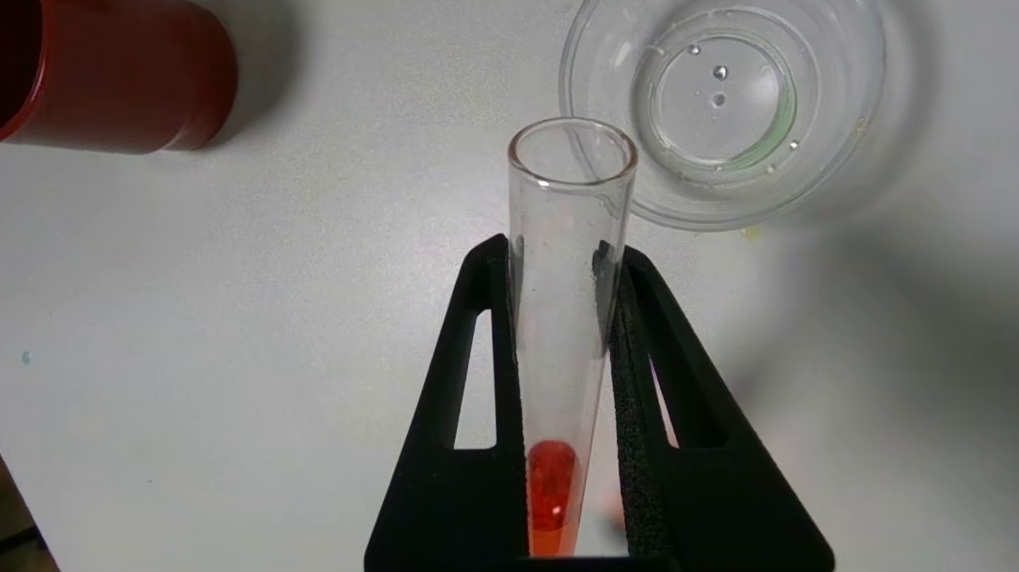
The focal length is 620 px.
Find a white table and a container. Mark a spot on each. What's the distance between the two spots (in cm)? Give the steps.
White table: pixel (188, 324), depth ≈ 31.8 cm
Container: pixel (857, 113), depth ≈ 20.0 cm
Offset across the image ≈ 29.0 cm
Depth offset = 31.8 - 20.0 = 11.8 cm
Total distance = √(offset across the image² + depth offset²) = √(29.0² + 11.8²) = 31.3 cm
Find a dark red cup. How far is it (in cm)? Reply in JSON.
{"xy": [62, 46], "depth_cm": 20.9}
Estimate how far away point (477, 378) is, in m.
0.260
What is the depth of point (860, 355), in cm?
20.7
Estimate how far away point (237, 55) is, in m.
0.292
